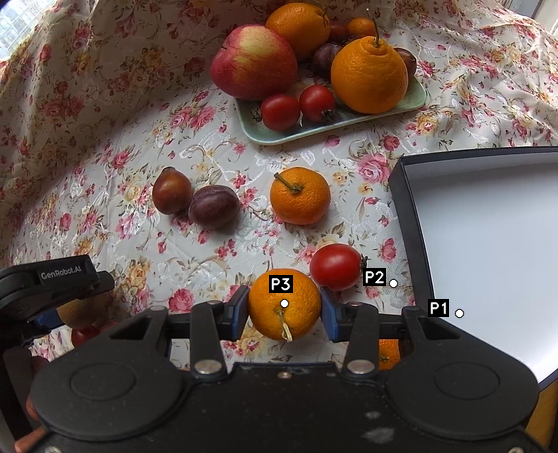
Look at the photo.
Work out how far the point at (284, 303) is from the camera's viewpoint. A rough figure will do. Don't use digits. One hundred eighteen millimetres
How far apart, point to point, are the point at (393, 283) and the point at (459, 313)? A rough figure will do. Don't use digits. Sixty-four millimetres
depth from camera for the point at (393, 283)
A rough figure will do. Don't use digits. One hundred eighty-one millimetres
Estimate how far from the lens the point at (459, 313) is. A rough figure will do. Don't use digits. One hundred sixty-five millimetres
